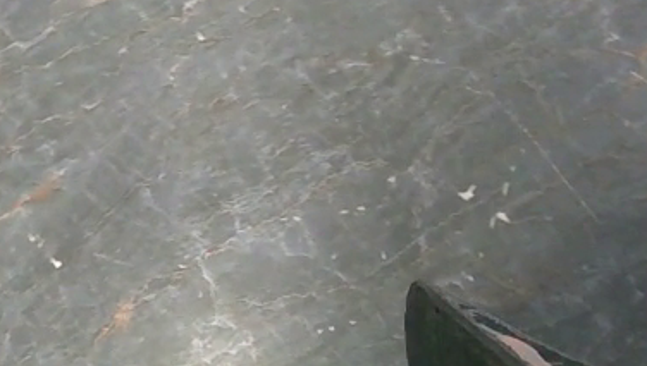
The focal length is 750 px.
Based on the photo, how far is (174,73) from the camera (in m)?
0.490

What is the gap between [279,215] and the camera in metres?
0.479

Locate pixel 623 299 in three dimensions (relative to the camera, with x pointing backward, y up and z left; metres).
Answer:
(-0.474, -0.070, -0.175)

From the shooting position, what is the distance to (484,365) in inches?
4.42

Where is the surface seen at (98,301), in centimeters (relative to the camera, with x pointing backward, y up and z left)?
(-47.2, -7.8, 14.9)

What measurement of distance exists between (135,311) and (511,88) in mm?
277

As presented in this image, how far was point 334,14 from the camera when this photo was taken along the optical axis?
0.494 m

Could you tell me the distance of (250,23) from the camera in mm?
493

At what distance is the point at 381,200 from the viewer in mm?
480

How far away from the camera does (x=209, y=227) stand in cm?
47.8

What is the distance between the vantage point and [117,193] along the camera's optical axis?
480 millimetres

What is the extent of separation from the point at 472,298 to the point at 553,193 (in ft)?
0.264

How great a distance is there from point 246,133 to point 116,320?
150 millimetres

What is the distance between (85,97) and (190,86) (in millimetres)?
73

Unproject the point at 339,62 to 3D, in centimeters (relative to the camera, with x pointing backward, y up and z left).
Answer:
(-49.0, 7.7, -0.8)

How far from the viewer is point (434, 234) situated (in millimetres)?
478

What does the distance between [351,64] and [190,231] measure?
150 millimetres

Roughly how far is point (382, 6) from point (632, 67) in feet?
0.507
